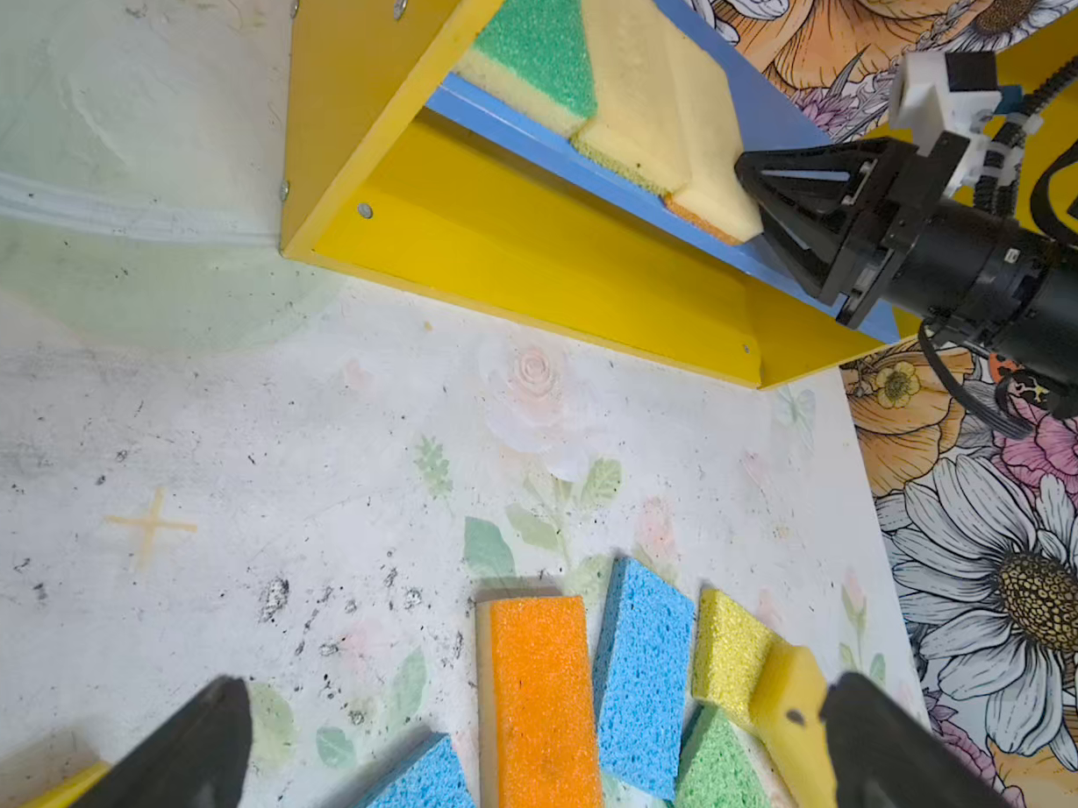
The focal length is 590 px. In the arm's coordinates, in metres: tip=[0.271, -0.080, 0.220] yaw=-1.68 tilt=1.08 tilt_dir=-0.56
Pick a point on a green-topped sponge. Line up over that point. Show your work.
Green-topped sponge: pixel (530, 65)
Where the gripper would land: (204, 702)
Gap right in the image ≈ 0.034 m
Gap up in the image ≈ 0.216 m
Image right, in the arm's axes = (cos(yaw), sin(yaw)) = (cos(-1.68), sin(-1.68)) = (-0.109, -0.994)
Image up, in the arm's axes = (-sin(yaw), cos(yaw)) = (0.994, -0.109)
Move = gap right × image right + gap up × image up = 0.034 × (-0.109, -0.994) + 0.216 × (0.994, -0.109) = (0.211, -0.057) m
New position = tip + move = (0.271, -0.080) + (0.211, -0.057) = (0.482, -0.137) m
Distance to move = √(0.211² + (-0.057)²) = 0.219 m
Already lined up (within 0.02 m)? 0.219 ≥ 0.02, so no
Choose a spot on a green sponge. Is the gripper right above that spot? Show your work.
Green sponge: pixel (723, 806)
Where the gripper would land: (204, 702)
Gap right in the image ≈ 0.327 m
Gap up in the image ≈ -0.063 m
Image right, in the arm's axes = (cos(yaw), sin(yaw)) = (cos(-1.68), sin(-1.68)) = (-0.109, -0.994)
Image up, in the arm's axes = (-sin(yaw), cos(yaw)) = (0.994, -0.109)
Move = gap right × image right + gap up × image up = 0.327 × (-0.109, -0.994) + (-0.063) × (0.994, -0.109) = (-0.098, -0.318) m
New position = tip + move = (0.271, -0.080) + (-0.098, -0.318) = (0.173, -0.398) m
Distance to move = √((-0.098)² + (-0.318)²) = 0.333 m
Lined up (within 0.02 m)? 0.333 ≥ 0.02, so no
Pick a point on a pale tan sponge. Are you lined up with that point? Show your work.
Pale tan sponge: pixel (711, 201)
Where the gripper would land: (204, 702)
Gap right in the image ≈ 0.163 m
Gap up in the image ≈ 0.225 m
Image right, in the arm's axes = (cos(yaw), sin(yaw)) = (cos(-1.68), sin(-1.68)) = (-0.109, -0.994)
Image up, in the arm's axes = (-sin(yaw), cos(yaw)) = (0.994, -0.109)
Move = gap right × image right + gap up × image up = 0.163 × (-0.109, -0.994) + 0.225 × (0.994, -0.109) = (0.206, -0.187) m
New position = tip + move = (0.271, -0.080) + (0.206, -0.187) = (0.477, -0.267) m
Distance to move = √(0.206² + (-0.187)²) = 0.278 m
Lined up (within 0.02 m)? 0.278 ≥ 0.02, so no
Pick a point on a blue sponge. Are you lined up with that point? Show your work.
Blue sponge: pixel (641, 664)
Where the gripper would land: (204, 702)
Gap right in the image ≈ 0.254 m
Gap up in the image ≈ 0.017 m
Image right, in the arm's axes = (cos(yaw), sin(yaw)) = (cos(-1.68), sin(-1.68)) = (-0.109, -0.994)
Image up, in the arm's axes = (-sin(yaw), cos(yaw)) = (0.994, -0.109)
Move = gap right × image right + gap up × image up = 0.254 × (-0.109, -0.994) + 0.017 × (0.994, -0.109) = (-0.011, -0.254) m
New position = tip + move = (0.271, -0.080) + (-0.011, -0.254) = (0.260, -0.334) m
Distance to move = √((-0.011)² + (-0.254)²) = 0.254 m
Lined up (within 0.02 m)? 0.254 ≥ 0.02, so no
